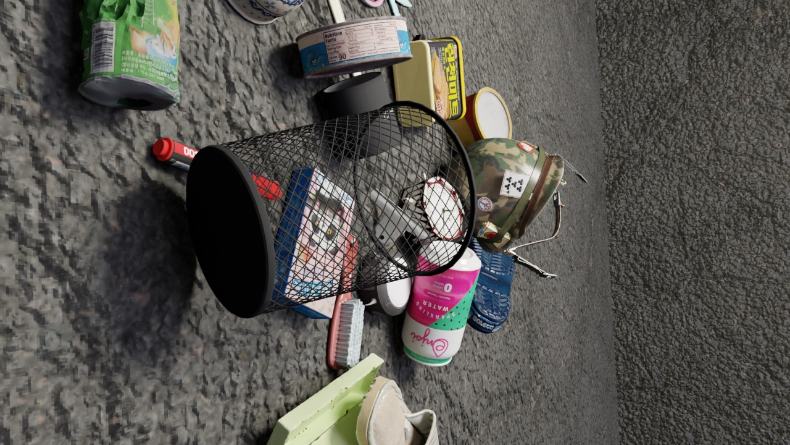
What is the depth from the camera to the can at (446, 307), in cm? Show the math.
Opposite edges: (467, 248), (437, 366)
True span across the line of sight ≈ 17.5 cm
Span in pixels = √((467 − 437)² + (366 − 248)²) = 122 px
Focal length ≈ 570 px
Depth = focal length × true span ÷ span in pixels = 570 × 17.5 ÷ 122 = 81.8 cm
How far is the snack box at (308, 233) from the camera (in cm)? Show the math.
Opposite edges: (326, 177), (297, 312)
True span across the line of sight ≈ 15.7 cm
Span in pixels = √((326 − 297)² + (312 − 177)²) = 138 px
Depth = focal length × true span ÷ span in pixels = 570 × 15.7 ÷ 138 = 64.8 cm
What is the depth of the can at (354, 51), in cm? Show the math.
Opposite edges: (300, 57), (408, 36)
True span across the line of sight ≈ 12.8 cm
Span in pixels = √((408 − 300)² + (57 − 36)²) = 110 px
Depth = focal length × true span ÷ span in pixels = 570 × 12.8 ÷ 110 = 66.3 cm
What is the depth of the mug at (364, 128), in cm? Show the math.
Opposite edges: (349, 78), (370, 156)
True span across the line of sight ≈ 10.4 cm
Span in pixels = √((370 − 349)² + (156 − 78)²) = 81 px
Depth = focal length × true span ÷ span in pixels = 570 × 10.4 ÷ 81 = 73.2 cm
